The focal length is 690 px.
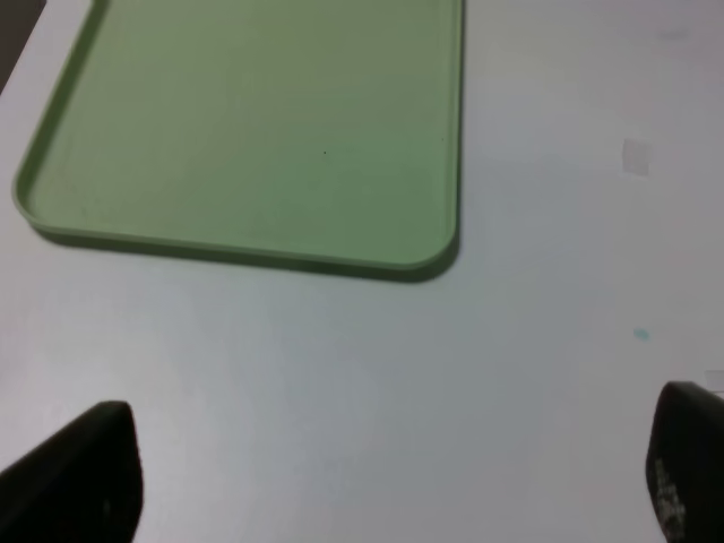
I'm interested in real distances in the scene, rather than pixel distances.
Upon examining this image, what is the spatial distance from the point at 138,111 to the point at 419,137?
0.608 feet

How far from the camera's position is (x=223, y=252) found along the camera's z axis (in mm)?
405

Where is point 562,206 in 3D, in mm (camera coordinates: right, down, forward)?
(129, -39, 440)

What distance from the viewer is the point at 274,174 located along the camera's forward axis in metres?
0.435

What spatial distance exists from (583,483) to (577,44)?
0.326 meters

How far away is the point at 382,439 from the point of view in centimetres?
35.5

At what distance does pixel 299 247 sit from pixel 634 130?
0.248 m

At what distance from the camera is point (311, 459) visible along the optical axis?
34.7 centimetres

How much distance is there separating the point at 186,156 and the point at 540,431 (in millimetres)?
268

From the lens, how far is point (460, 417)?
1.193 ft

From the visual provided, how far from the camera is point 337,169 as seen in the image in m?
0.441

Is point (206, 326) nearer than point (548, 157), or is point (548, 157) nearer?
point (206, 326)

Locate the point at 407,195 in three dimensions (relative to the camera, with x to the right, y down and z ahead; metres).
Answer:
(0.030, -0.046, 0.434)

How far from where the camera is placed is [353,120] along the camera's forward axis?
0.463 metres

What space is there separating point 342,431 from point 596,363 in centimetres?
14.7

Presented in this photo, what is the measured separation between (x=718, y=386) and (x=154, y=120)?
375mm

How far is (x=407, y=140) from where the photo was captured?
0.456m

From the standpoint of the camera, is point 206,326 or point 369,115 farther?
point 369,115

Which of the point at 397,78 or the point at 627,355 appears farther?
the point at 397,78

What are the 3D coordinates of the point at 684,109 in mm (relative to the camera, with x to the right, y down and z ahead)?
(229, -112, 490)

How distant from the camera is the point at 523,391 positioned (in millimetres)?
374
